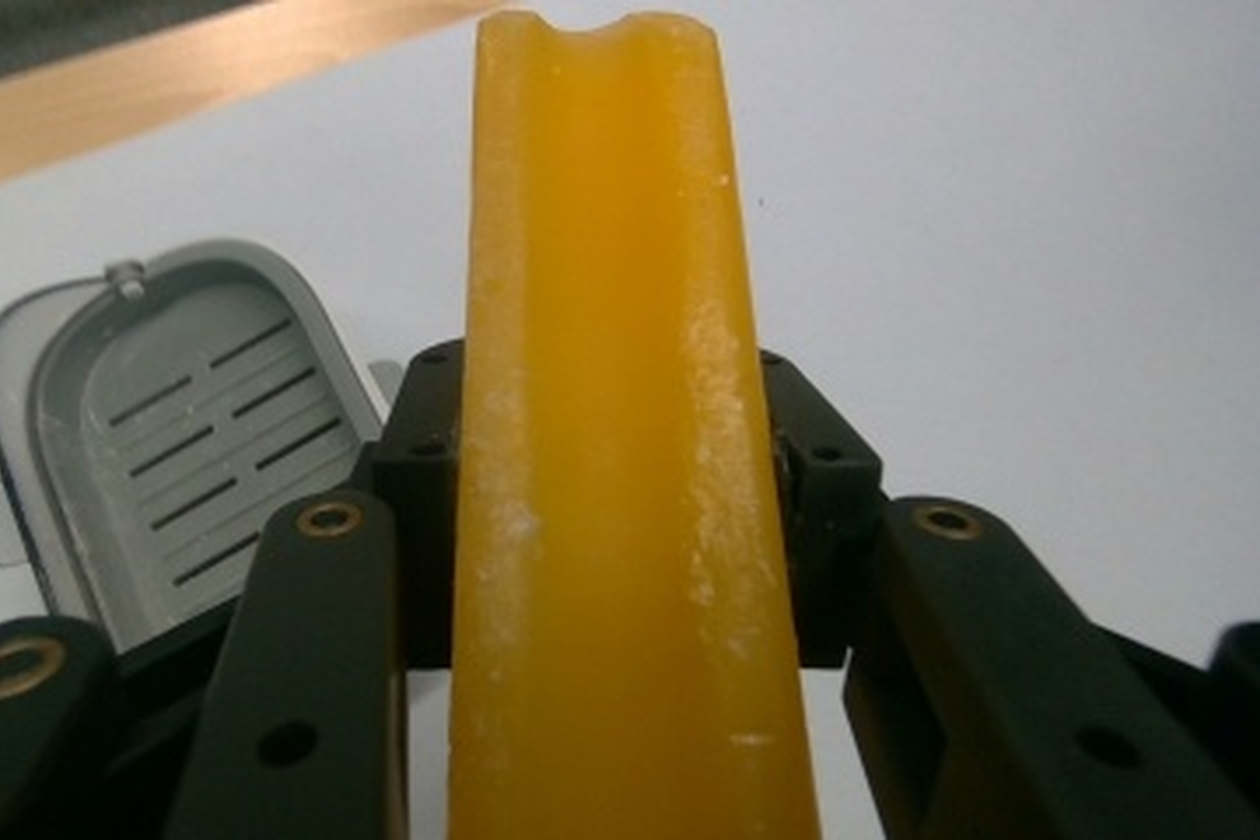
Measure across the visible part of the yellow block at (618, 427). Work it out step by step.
Real size: about 3.1 cm
Endpoints: (463, 427), (764, 427)
Apparent size = 764 - 463 = 301 px
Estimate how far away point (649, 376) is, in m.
0.079
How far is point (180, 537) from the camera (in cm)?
19.7
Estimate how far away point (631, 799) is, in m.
0.065
